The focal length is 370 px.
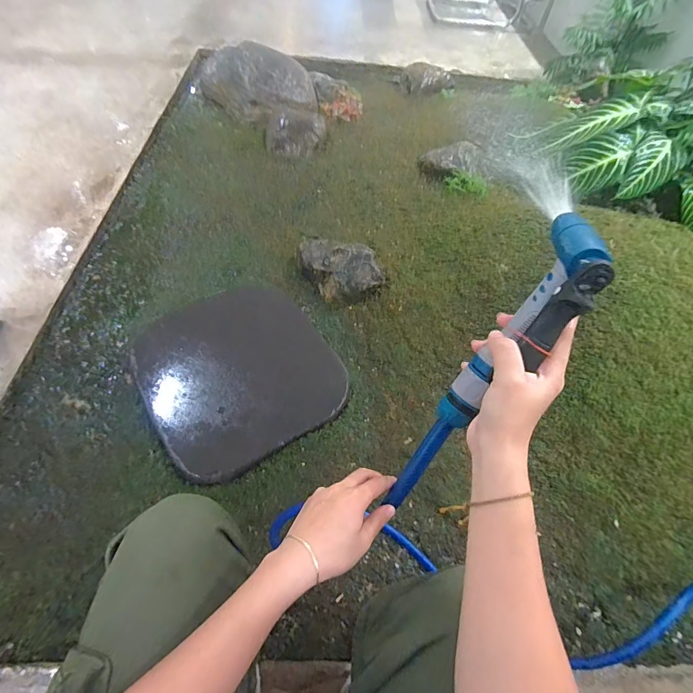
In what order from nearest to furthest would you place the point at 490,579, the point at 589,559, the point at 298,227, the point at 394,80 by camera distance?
the point at 490,579
the point at 589,559
the point at 298,227
the point at 394,80

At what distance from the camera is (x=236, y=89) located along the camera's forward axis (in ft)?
4.555

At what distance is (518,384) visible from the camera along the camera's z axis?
271 mm

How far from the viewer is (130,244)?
1.103m

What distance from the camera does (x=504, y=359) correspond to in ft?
0.910

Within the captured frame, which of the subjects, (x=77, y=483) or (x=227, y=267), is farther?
(x=227, y=267)

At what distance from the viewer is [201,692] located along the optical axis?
0.269 m

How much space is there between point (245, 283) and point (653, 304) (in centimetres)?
97.7

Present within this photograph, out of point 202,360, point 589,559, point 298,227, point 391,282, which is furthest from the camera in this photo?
point 298,227

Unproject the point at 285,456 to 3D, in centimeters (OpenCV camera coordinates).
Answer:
(-13.0, 23.6, 79.5)

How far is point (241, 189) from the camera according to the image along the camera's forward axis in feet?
4.136

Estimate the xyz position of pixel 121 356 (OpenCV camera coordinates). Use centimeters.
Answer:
(-55.0, 2.4, 90.3)

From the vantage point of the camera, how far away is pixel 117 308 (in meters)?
0.990

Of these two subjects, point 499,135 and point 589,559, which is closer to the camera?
point 589,559

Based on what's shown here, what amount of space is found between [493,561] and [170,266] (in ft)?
3.558

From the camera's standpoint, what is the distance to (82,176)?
1213mm

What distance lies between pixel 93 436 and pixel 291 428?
43.7 cm

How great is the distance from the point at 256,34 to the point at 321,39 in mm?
334

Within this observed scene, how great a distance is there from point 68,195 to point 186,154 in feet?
1.354

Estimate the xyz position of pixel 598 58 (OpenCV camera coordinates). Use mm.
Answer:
(1090, -1247, 1601)

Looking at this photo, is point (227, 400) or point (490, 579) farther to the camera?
point (227, 400)

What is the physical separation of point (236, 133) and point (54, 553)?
4.647 ft

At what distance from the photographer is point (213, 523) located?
0.363 meters
